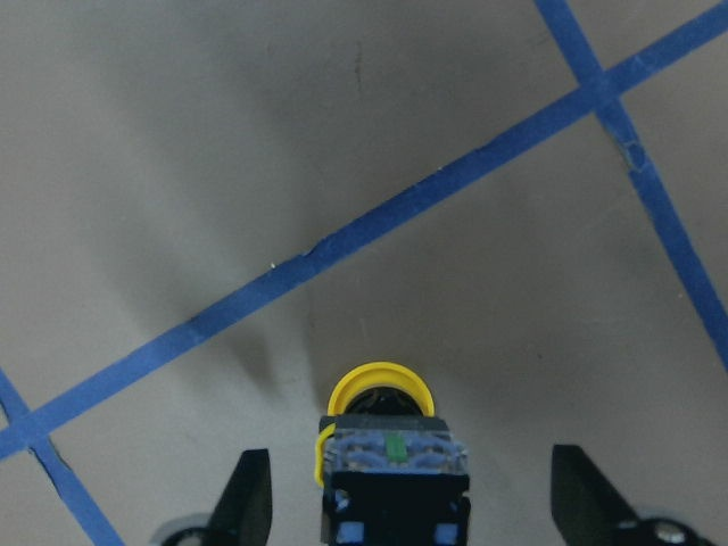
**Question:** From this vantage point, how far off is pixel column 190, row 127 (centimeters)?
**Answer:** Roughly 18.4 cm from the viewpoint.

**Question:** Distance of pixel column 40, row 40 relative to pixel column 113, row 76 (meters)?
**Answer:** About 0.027 m.

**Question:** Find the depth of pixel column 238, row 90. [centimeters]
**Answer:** Looks like 18.4 cm.

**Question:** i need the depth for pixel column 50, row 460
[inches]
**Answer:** About 7.7 in from the camera.

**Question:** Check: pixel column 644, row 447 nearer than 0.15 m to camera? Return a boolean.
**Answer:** False

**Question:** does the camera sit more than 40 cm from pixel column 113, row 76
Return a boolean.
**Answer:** False

